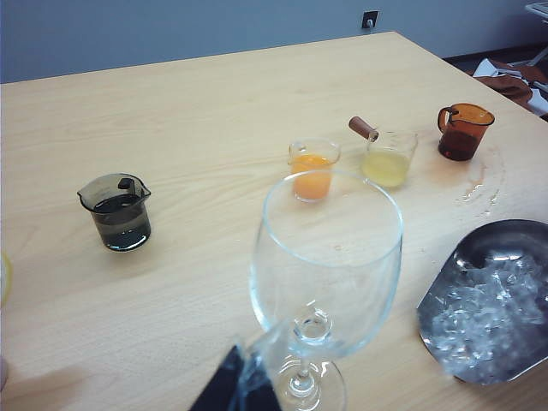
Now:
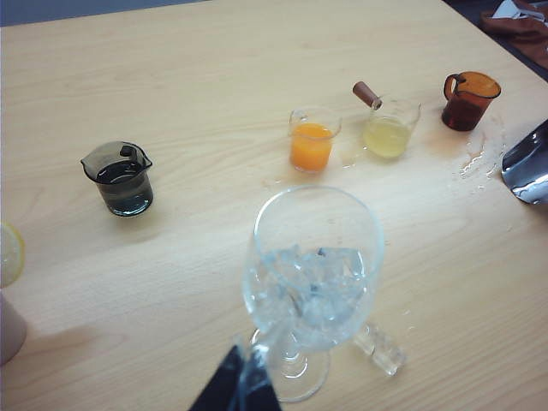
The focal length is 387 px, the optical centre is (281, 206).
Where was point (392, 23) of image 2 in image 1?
[381, 70]
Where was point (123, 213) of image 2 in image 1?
[119, 248]
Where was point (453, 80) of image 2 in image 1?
[446, 112]
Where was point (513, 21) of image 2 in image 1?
[493, 79]
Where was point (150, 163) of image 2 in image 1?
[148, 193]
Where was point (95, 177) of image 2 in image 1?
[92, 208]
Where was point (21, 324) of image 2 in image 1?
[4, 364]
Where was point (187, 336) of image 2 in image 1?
[185, 374]
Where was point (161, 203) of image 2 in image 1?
[159, 237]
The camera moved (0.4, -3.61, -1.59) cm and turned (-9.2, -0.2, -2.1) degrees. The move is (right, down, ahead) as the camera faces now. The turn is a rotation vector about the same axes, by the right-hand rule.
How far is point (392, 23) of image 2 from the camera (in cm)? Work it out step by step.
Match in image 1: (381, 70)
Lens distortion: small
Without the rotation = (381, 70) rotated by (9.2, 0.2, 2.1) degrees = (396, -1)
Disparity in y = -1 - 23 = -24 px
Pixels from centre = -1 - 206 = -207 px
Depth = (focal length * move down - pixels from centre * move ahead) / disparity = (387 * (-3.61) - (-207) * (-1.59)) / (-24) = (-1397.07 - 329.13) / (-24) = -1726.2 / (-24) = 71.9 cm
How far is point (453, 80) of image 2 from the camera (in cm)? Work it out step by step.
Match in image 1: (446, 112)
Lens distortion: small
Without the rotation = (446, 112) rotated by (9.2, 0.2, 2.1) degrees = (461, 49)
Disparity in y = 49 - 80 = -31 px
Pixels from centre = 49 - 206 = -157 px
Depth = (focal length * move down - pixels from centre * move ahead) / disparity = (387 * (-3.61) - (-157) * (-1.59)) / (-31) = (-1397.07 - 249.63) / (-31) = -1646.7 / (-31) = 53.1 cm
